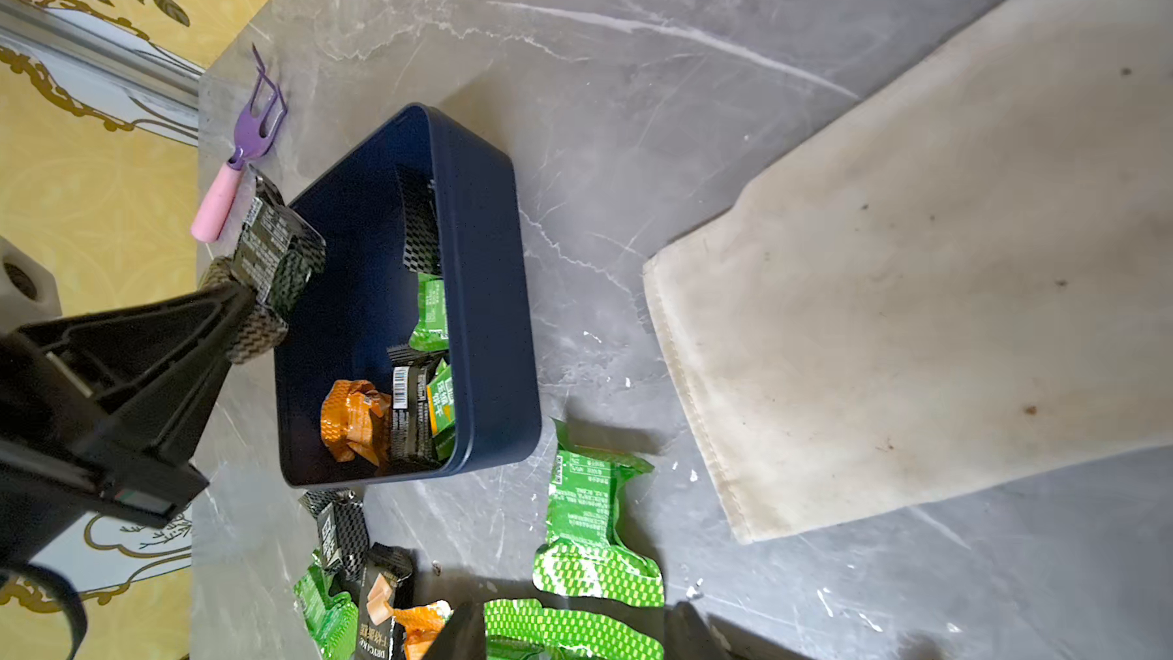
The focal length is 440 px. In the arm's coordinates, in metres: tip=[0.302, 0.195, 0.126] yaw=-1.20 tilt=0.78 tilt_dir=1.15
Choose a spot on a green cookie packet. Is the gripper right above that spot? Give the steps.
Green cookie packet: at (585, 563)
Where the gripper would land: (724, 513)
Gap right in the picture ~ -0.068 m
Gap up in the picture ~ -0.031 m
Picture right, in the arm's axes = (cos(yaw), sin(yaw)) = (cos(-1.20), sin(-1.20)) = (0.362, -0.932)
Picture up, in the arm's axes = (-sin(yaw), cos(yaw)) = (0.932, 0.362)
Move = gap right * picture right + gap up * picture up = -0.068 * (0.362, -0.932) + (-0.031) * (0.932, 0.362) = (-0.054, 0.052) m
Goal = tip + move = (0.302, 0.195) + (-0.054, 0.052) = (0.248, 0.247) m
Length of the move = sqrt((-0.054)**2 + 0.052**2) = 0.075 m
Lined up (within 0.02 m)? 0.075 >= 0.02, so no
